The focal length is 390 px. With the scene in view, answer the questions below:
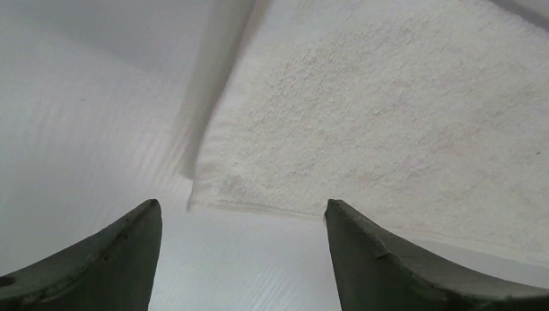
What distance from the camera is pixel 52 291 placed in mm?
64

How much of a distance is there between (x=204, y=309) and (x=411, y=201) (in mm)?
167

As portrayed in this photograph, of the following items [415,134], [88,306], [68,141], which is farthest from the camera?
[415,134]

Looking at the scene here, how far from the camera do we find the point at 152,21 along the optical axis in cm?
17.4

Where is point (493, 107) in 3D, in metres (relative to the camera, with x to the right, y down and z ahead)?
(0.138, -0.030, 0.253)

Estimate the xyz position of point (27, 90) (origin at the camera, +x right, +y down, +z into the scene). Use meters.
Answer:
(-0.116, -0.031, 0.172)

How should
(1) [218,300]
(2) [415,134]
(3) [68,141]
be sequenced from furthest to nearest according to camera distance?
1. (1) [218,300]
2. (2) [415,134]
3. (3) [68,141]

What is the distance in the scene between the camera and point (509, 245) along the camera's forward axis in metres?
0.33

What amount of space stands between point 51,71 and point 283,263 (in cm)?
19.0

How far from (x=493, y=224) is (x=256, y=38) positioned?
24.6cm

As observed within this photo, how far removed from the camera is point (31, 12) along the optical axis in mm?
158

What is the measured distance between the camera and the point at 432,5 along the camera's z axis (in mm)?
209

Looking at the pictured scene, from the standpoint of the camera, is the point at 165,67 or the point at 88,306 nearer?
the point at 88,306

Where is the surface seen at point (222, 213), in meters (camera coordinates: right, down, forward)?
(-0.033, 0.036, 0.237)

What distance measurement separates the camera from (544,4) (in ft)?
0.75

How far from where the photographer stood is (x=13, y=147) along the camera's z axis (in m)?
0.18

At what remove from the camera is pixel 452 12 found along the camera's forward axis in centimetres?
21.4

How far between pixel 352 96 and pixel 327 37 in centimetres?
3.8

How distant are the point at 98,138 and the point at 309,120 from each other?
115 millimetres

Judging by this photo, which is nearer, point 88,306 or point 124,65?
point 88,306

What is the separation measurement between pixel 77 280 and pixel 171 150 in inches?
5.41

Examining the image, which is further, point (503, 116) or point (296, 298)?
point (296, 298)

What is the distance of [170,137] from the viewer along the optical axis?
20.3 cm
